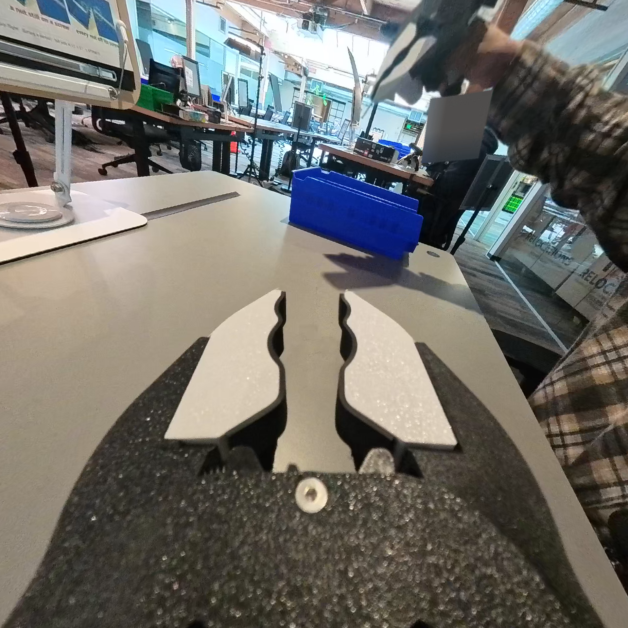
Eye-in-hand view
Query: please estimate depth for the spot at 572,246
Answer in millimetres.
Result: Approximately 2694 millimetres.
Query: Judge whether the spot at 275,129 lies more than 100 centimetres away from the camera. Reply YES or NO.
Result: YES.
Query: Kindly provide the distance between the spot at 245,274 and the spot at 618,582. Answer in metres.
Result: Approximately 0.425 metres.
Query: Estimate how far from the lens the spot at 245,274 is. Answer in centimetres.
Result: Approximately 37.0 centimetres.
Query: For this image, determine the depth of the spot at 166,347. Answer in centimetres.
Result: Approximately 23.5 centimetres.
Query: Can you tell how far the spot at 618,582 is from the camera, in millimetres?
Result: Approximately 174 millimetres.
